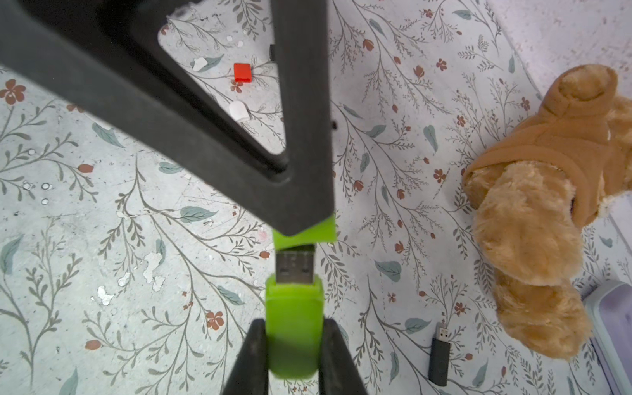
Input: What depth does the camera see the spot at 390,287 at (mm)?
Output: That's 287 millimeters.
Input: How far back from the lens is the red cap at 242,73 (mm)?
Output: That's 253 millimeters.
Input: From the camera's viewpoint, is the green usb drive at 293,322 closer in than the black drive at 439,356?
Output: yes
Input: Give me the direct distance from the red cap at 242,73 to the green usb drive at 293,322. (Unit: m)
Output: Just about 0.238 meters.
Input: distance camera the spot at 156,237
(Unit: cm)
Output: The camera is 21.6 centimeters from the spot at 156,237.
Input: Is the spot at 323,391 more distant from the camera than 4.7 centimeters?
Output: yes
